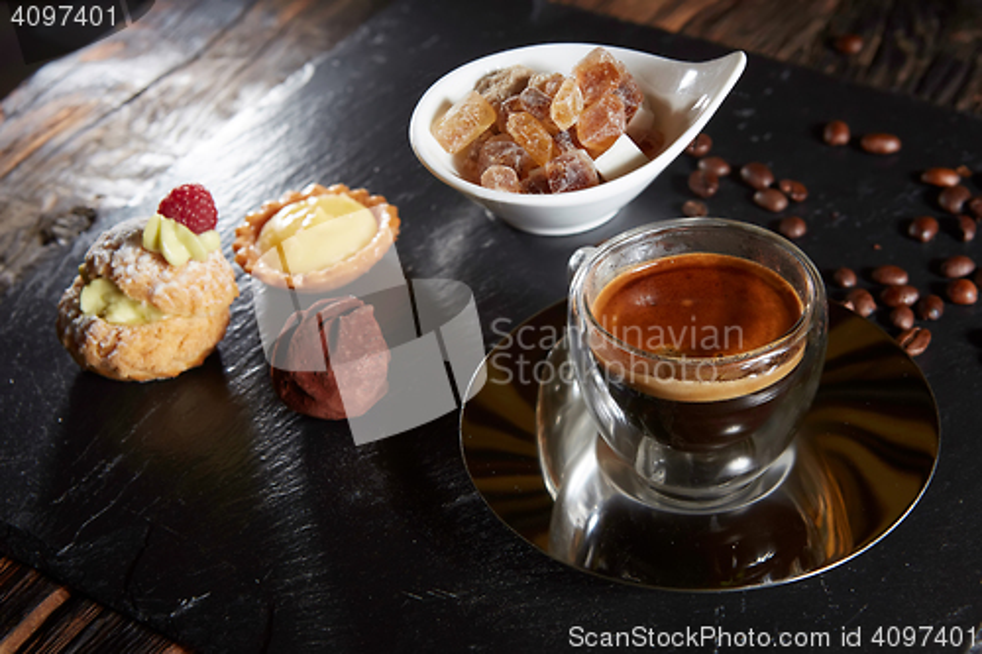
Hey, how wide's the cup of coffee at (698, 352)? 0.071 m
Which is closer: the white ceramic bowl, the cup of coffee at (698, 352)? the cup of coffee
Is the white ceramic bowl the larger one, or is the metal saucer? the metal saucer
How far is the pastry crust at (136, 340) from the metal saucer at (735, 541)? 0.200 m
